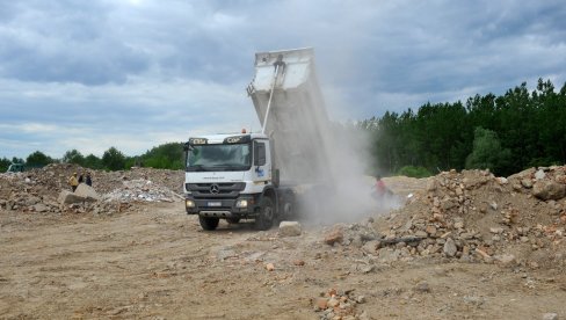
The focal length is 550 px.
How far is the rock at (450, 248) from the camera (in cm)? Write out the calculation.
Opposite edges: (450, 238), (450, 257)
Actual size ≈ 35.7 cm
Apparent size = 257 − 238 = 19 px
Depth = focal length × actual size / apparent size = 550 × 35.7 / 19 = 1033.4 cm
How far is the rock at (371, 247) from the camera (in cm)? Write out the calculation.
Opposite edges: (363, 249), (381, 244)
Actual size ≈ 37.7 cm
Apparent size = √((381 − 363)² + (249 − 244)²) = 19 px
Depth = focal length × actual size / apparent size = 550 × 37.7 / 19 = 1091.3 cm
